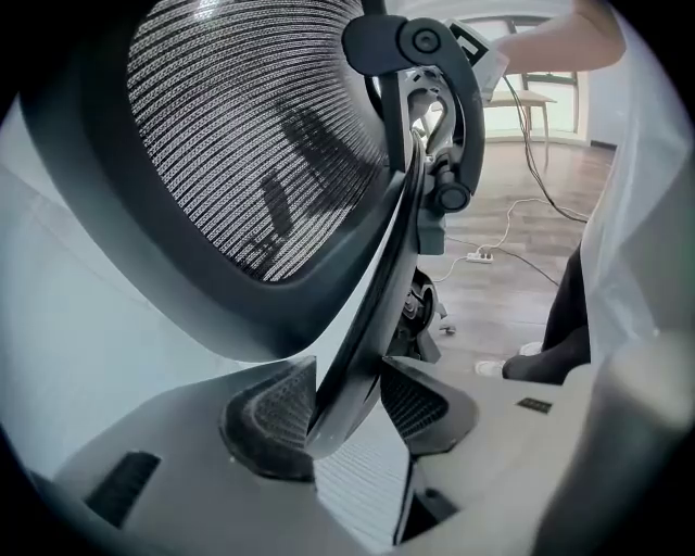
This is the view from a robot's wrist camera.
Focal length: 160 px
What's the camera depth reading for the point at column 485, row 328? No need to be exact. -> 76 centimetres
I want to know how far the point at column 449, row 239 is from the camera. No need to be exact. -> 115 centimetres
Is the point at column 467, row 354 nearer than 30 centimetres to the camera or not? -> no
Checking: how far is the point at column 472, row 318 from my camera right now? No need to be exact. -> 82 centimetres
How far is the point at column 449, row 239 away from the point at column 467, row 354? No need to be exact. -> 85 centimetres
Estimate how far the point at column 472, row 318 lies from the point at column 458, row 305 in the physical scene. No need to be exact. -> 12 centimetres
